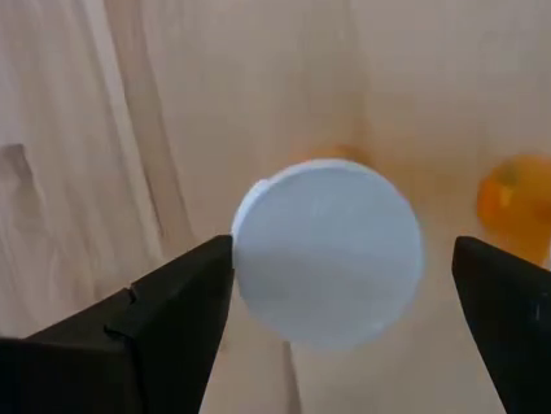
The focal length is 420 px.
**Question:** distance camera the white cap located at x=327, y=230
(Unit: centimetres)
**Answer:** From where the picture was taken, the white cap located at x=327, y=230 is about 9.7 cm away.

**Question:** How much should the hand move up or down, in its own frame, to line up with the white cap located at x=327, y=230? (Unit: centimetres)
**Answer:** The vertical component of the white cap located at x=327, y=230's offset from the gripper axis, in the wrist image, is 1.2 cm up.

**Question:** Exercise: find the lateral displacement from the fingertips to the white cap located at x=327, y=230. (Unit: centimetres)
**Answer:** For the fingers to line up with the white cap located at x=327, y=230, the hand should shift 0.7 cm left.

